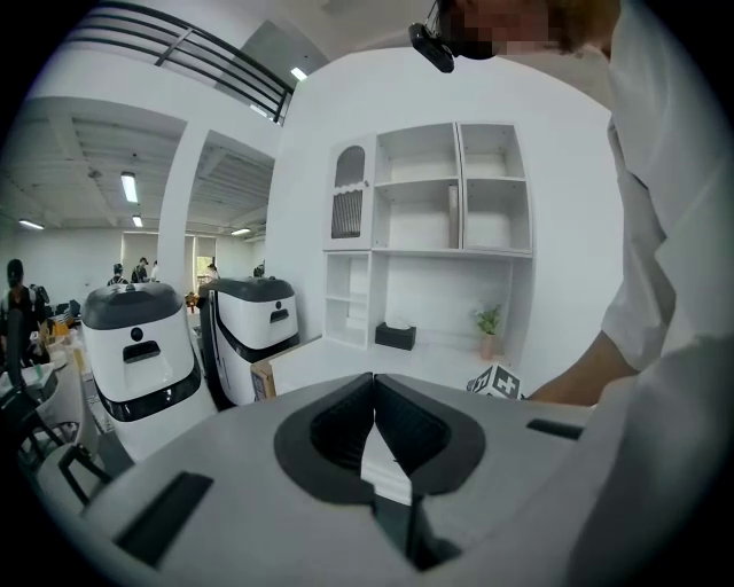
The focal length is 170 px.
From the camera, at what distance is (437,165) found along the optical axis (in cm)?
82.3

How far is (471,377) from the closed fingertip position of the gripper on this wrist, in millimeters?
709

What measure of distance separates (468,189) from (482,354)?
2.606 ft

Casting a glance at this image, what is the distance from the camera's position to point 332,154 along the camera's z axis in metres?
0.83

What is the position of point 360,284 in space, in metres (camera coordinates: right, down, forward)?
(-0.056, -0.037, 1.108)

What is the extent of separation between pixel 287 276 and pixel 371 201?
100.0 cm

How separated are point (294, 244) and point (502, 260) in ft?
4.70

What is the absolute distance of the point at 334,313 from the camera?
101.2 cm

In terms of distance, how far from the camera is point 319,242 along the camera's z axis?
3.932 feet

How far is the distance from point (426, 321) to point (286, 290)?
3.056 feet

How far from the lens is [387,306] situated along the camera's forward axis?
3.432 ft

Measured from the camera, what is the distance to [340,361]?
73.3 cm

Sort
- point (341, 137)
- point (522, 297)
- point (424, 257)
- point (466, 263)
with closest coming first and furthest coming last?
point (522, 297)
point (466, 263)
point (424, 257)
point (341, 137)

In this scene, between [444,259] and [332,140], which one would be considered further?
[332,140]

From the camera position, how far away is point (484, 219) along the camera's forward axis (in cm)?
76.2

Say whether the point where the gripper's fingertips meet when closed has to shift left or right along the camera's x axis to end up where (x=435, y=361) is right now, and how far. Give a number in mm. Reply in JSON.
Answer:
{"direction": "right", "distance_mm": 299}

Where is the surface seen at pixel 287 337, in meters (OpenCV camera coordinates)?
(-0.571, 0.328, 1.114)

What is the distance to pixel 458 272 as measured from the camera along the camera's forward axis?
0.85 m

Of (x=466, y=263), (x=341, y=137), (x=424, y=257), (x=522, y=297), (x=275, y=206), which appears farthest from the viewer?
(x=275, y=206)

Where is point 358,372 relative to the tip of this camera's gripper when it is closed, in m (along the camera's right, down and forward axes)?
(-0.053, 0.281, 0.558)

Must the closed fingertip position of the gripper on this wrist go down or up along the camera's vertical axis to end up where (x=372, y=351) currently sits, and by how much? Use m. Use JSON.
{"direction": "down", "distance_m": 0.256}

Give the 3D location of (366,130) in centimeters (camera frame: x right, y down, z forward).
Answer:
(-2.1, -114.3, 96.3)

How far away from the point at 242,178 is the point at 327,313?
2767 millimetres

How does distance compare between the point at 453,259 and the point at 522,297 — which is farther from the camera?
the point at 453,259

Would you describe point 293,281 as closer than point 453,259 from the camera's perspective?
No

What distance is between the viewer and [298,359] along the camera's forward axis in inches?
28.35

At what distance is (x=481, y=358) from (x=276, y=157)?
2.41 meters
